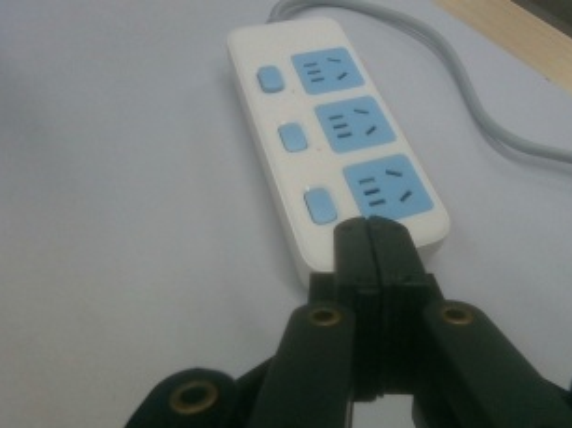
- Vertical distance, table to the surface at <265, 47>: 2.8 cm
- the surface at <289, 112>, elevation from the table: 2.9 cm
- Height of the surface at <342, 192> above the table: 3.0 cm
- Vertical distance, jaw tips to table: 8.4 cm
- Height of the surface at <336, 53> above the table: 3.0 cm
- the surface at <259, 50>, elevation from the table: 2.8 cm
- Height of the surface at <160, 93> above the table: 0.0 cm
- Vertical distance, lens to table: 18.4 cm
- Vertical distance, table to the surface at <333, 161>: 3.0 cm
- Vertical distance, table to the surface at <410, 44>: 0.0 cm
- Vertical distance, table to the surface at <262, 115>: 2.8 cm
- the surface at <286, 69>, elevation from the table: 2.9 cm
